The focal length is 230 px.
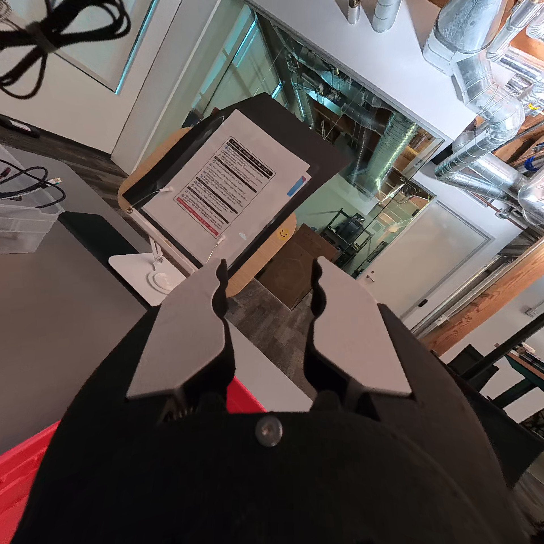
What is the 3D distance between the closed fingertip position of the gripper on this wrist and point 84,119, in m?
3.663

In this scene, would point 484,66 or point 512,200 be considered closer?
point 484,66

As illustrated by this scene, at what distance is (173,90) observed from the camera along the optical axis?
107.01 inches

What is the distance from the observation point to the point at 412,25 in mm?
2115

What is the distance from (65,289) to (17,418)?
21.2 cm

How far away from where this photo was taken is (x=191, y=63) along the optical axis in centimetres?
286.7

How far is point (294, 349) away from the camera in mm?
2236

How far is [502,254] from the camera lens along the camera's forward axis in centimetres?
351.1

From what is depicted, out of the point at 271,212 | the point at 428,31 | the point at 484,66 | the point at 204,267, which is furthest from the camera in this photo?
the point at 428,31

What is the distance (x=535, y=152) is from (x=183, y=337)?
13.374ft

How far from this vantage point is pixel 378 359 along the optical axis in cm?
7.0

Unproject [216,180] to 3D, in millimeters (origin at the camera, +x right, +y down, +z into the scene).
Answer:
(-113, -188, 467)

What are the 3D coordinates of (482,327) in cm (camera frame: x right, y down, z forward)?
(355.2, 93.8, 384.3)

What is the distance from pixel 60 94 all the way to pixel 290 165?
323.9 cm

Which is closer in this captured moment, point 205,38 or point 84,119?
point 84,119

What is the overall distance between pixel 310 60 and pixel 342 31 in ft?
3.334

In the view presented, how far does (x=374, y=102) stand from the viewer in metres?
3.012

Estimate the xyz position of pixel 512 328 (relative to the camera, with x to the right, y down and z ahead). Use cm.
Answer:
(398.6, 93.8, 378.8)

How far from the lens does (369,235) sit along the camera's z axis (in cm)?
426.1

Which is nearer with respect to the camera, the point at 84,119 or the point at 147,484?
the point at 147,484

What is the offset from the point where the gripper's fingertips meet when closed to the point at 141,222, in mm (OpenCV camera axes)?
(-252, -89, 298)

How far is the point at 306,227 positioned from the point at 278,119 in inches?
88.14

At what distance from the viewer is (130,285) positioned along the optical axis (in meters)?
0.492

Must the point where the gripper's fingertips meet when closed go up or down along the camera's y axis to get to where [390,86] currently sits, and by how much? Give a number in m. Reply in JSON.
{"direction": "up", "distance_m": 1.806}

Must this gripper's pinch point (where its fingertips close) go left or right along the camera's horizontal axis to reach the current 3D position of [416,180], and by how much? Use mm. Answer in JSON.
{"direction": "right", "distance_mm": 2127}

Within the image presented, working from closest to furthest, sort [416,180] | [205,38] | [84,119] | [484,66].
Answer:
[484,66] < [84,119] < [205,38] < [416,180]

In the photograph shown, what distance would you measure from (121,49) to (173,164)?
3.301m
